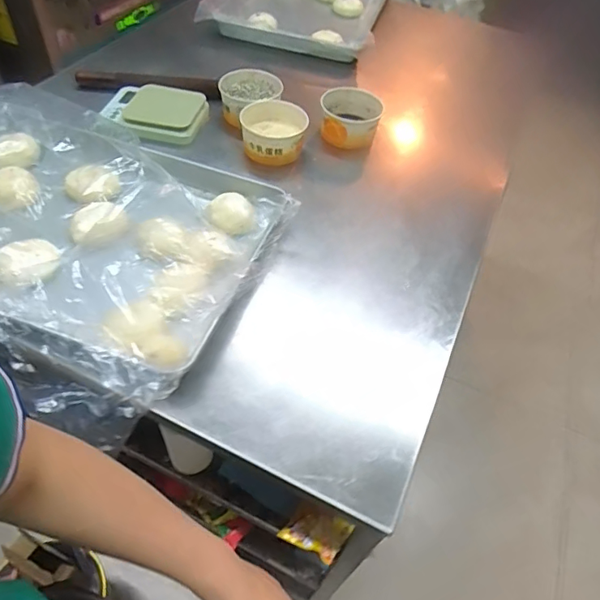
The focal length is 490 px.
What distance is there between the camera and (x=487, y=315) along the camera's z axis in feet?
5.760

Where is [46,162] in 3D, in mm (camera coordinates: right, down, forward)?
(-460, -250, 884)

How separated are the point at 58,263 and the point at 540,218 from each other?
2.037m

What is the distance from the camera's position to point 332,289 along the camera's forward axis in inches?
30.36

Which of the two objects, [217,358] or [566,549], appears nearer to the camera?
[217,358]

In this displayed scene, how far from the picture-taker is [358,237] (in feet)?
2.782

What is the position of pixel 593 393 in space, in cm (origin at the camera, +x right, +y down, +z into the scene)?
(102.3, 32.7, 170.0)

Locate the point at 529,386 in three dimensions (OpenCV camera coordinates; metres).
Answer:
(0.782, 0.295, 1.664)

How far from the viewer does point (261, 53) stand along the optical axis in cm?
129.8

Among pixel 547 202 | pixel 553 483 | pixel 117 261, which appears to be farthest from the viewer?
pixel 547 202

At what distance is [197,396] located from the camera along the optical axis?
2.126ft

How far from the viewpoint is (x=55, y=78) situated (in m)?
1.082

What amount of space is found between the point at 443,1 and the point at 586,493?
2155 millimetres

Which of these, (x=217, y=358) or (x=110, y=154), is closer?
(x=217, y=358)

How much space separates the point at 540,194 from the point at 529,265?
43.1 centimetres

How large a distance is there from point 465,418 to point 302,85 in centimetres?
103.8

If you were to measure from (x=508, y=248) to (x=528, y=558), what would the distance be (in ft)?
3.856

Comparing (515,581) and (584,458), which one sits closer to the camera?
(515,581)

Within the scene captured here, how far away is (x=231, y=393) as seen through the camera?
2.141 ft

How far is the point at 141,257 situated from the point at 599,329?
6.073ft

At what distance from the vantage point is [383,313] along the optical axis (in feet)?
2.453

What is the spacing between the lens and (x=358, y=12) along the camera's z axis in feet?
4.544

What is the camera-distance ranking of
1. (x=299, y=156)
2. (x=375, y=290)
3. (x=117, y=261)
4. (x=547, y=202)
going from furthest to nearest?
1. (x=547, y=202)
2. (x=299, y=156)
3. (x=375, y=290)
4. (x=117, y=261)
